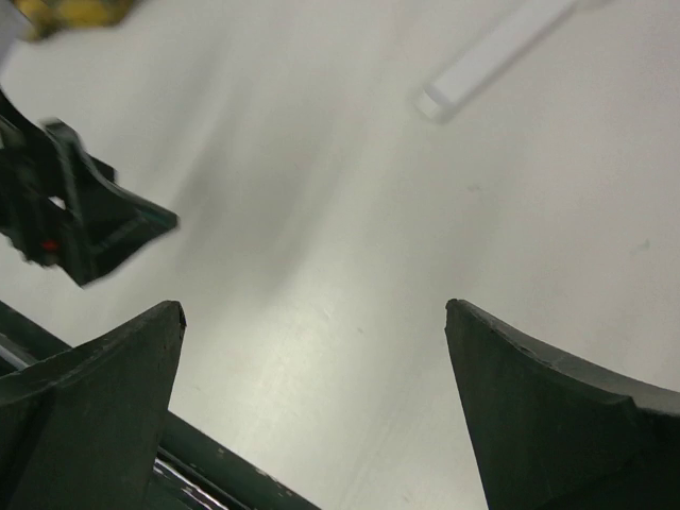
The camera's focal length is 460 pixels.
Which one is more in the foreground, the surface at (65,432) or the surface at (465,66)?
Of the surface at (65,432) and the surface at (465,66), the lower depth value goes to the surface at (65,432).

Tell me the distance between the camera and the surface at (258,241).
In this image, the depth of the surface at (258,241) is roughly 17.5 inches.

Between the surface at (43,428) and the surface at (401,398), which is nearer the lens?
Weighing the surface at (401,398) against the surface at (43,428) for camera distance, the nearer is the surface at (43,428).

